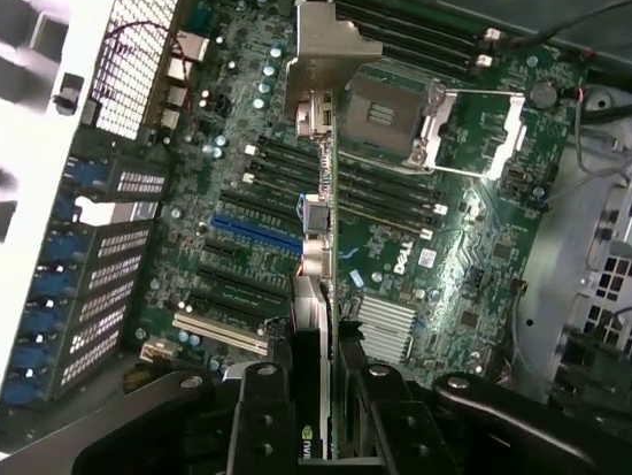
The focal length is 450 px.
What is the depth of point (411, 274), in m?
0.35
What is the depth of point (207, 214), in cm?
35.9
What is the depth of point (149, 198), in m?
0.33
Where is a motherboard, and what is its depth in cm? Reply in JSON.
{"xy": [444, 186], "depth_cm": 35.2}
